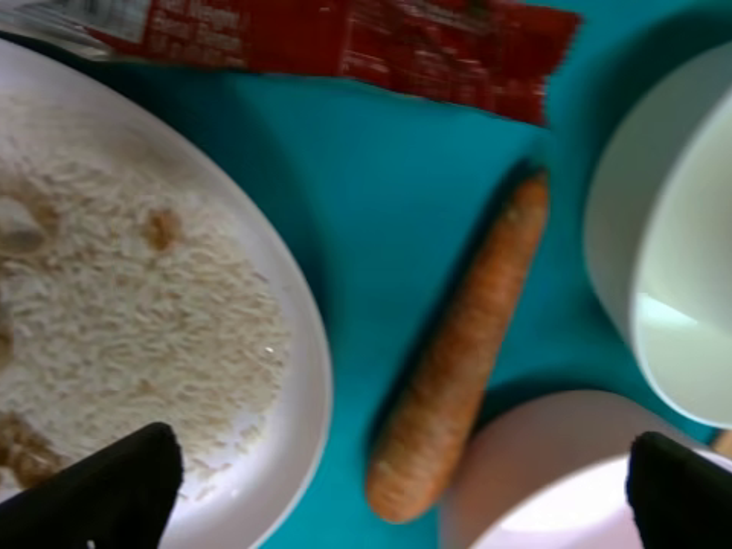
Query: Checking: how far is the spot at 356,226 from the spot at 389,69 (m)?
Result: 0.049 m
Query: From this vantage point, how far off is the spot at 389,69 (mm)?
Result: 112 mm
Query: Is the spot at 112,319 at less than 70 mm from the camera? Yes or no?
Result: no
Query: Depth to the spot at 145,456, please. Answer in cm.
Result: 8.6 cm
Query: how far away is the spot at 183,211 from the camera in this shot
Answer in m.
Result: 0.132 m
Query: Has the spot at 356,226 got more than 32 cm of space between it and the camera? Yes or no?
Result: no
